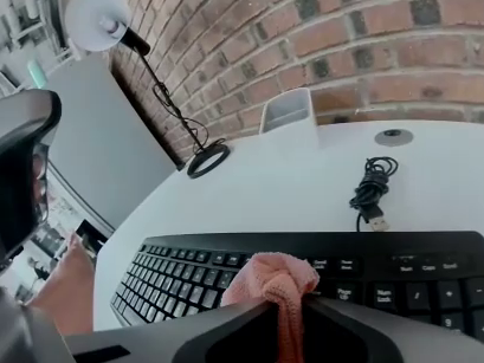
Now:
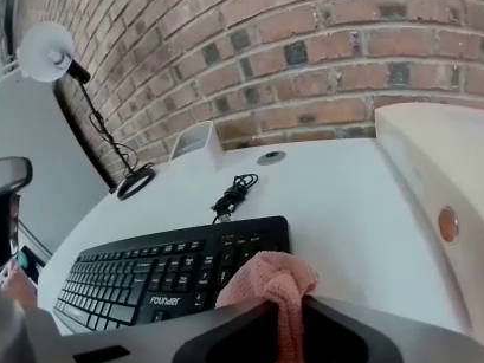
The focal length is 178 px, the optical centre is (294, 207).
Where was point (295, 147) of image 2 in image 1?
[420, 126]
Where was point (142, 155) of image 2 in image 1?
[213, 130]
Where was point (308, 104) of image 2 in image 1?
[436, 75]
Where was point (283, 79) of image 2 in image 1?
[407, 41]
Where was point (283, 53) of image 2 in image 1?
[409, 9]
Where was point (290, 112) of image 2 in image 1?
[412, 83]
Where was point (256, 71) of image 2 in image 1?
[371, 28]
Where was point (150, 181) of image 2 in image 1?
[226, 158]
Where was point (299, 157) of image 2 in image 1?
[432, 141]
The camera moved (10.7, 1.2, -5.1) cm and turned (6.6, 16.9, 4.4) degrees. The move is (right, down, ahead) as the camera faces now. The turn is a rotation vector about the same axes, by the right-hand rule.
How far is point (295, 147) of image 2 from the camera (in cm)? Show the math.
Same point in image 1: (420, 126)
Lens distortion: too large to triangulate
Estimated depth ≈ 34.8 cm
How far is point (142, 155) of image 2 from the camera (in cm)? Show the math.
Same point in image 1: (213, 130)
Lens distortion: too large to triangulate
Estimated depth ≈ 56.9 cm
